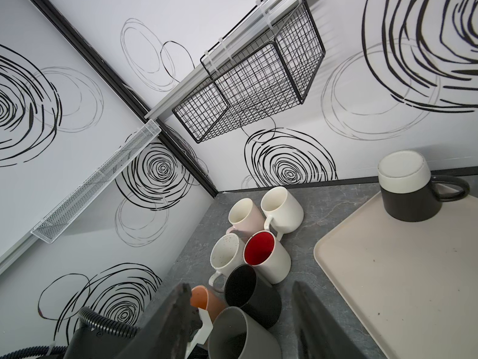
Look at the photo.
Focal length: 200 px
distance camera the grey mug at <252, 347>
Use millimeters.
316mm.
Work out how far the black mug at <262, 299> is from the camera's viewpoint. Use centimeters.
38.3cm.
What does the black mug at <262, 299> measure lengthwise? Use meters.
0.122m.
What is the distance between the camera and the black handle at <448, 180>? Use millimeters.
331mm.
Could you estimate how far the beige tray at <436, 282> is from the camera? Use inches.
12.0in.
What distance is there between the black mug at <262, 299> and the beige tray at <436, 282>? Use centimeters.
27.4cm.
